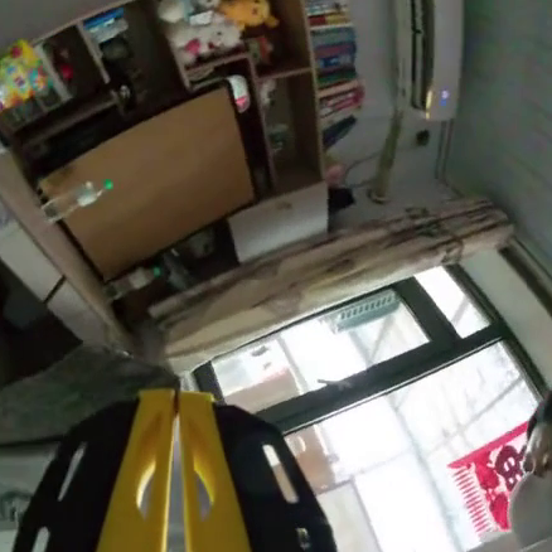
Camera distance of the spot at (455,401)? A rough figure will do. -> ~222 centimeters
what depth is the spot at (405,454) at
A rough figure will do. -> ~203 centimeters
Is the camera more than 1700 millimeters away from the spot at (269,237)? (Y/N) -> Y
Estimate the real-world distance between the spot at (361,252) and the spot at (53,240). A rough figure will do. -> ~165 centimeters
